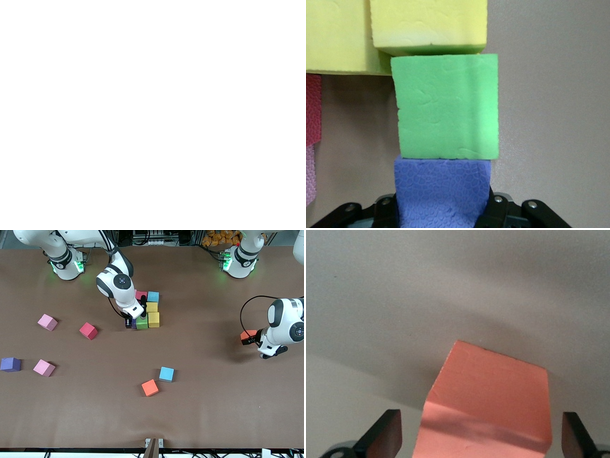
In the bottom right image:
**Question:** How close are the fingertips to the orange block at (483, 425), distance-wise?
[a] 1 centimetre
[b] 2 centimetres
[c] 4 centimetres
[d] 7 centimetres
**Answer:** c

